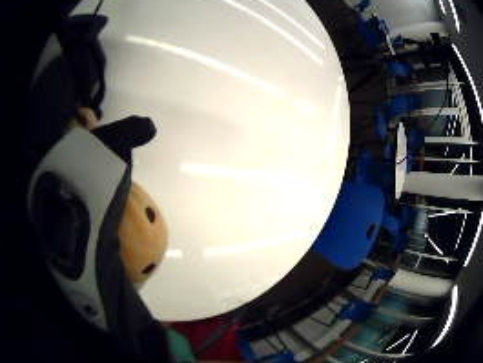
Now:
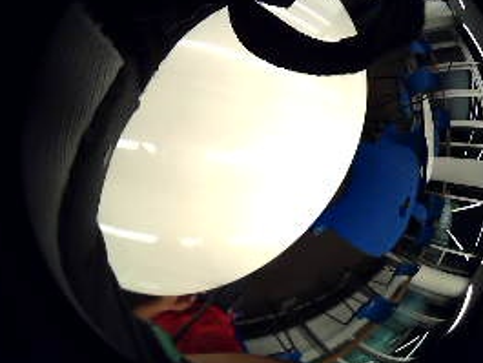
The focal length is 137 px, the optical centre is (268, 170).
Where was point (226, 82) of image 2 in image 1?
[259, 194]
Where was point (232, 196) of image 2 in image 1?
[259, 257]
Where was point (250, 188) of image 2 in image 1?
[269, 251]
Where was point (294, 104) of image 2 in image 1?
[297, 196]
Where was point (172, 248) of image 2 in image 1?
[223, 292]
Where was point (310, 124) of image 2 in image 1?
[305, 205]
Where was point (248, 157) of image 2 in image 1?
[270, 237]
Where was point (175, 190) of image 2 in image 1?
[229, 263]
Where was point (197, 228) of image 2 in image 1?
[240, 278]
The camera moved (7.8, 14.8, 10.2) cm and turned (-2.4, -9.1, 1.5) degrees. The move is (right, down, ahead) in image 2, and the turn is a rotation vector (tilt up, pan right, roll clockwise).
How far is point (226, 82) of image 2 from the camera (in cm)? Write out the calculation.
Match in image 1: (259, 194)
Lens distortion: too large to triangulate
Estimated depth ≈ 15.5 cm
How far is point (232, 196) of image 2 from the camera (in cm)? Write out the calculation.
Match in image 1: (259, 257)
Lens distortion: too large to triangulate
Estimated depth ≈ 17.9 cm
